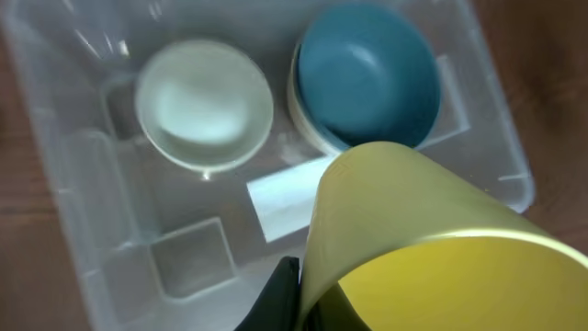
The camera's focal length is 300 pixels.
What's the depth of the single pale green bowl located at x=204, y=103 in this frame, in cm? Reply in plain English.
It's 31.5cm away.

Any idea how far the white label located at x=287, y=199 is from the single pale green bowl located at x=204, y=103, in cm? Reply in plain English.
~14.3cm

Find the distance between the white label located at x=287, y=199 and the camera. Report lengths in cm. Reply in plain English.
35.6cm from the camera.

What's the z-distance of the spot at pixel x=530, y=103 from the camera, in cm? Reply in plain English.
About 53.2cm from the camera.

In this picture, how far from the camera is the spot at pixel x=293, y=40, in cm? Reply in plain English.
Roughly 35.7cm.

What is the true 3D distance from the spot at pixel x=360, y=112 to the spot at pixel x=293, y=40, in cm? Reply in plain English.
About 11.9cm.

